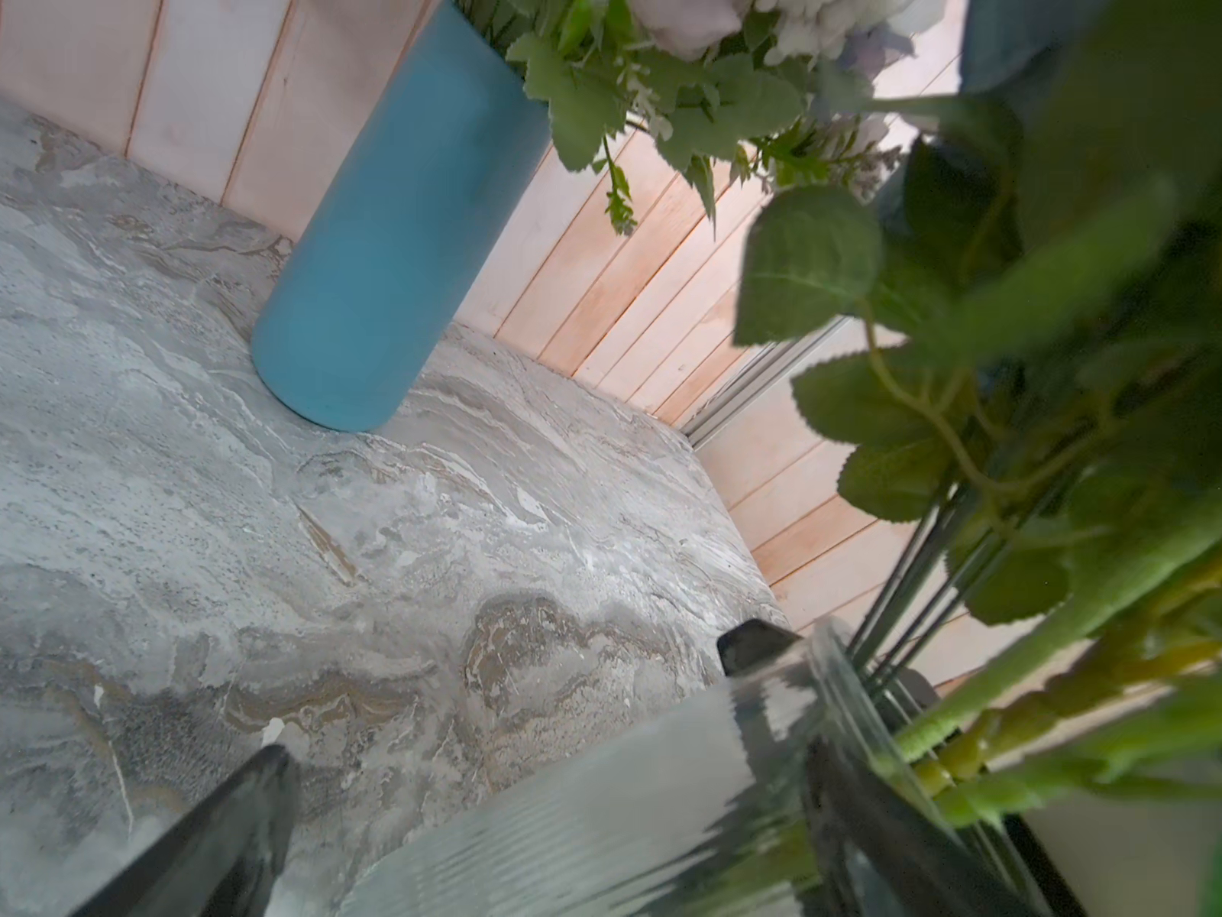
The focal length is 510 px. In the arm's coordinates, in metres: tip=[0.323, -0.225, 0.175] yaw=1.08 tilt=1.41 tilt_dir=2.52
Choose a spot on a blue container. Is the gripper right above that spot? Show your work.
Blue container: at (446, 154)
Where the gripper would land: below the picture
Offset right in the picture ≈ -0.070 m
Offset up in the picture ≈ 0.236 m
Picture right, in the arm's axes = (cos(yaw), sin(yaw)) = (cos(1.08), sin(1.08)) = (0.471, 0.882)
Picture up, in the arm's axes = (-sin(yaw), cos(yaw)) = (-0.882, 0.471)
Move = offset right × picture right + offset up × picture up = -0.070 × (0.471, 0.882) + 0.236 × (-0.882, 0.471) = (-0.241, 0.049) m
Goal = tip + move = (0.323, -0.225) + (-0.241, 0.049) = (0.082, -0.176) m
Length of the move = √((-0.241)² + 0.049²) = 0.246 m
Lined up (within 0.02 m)? 0.246 ≥ 0.02, so no
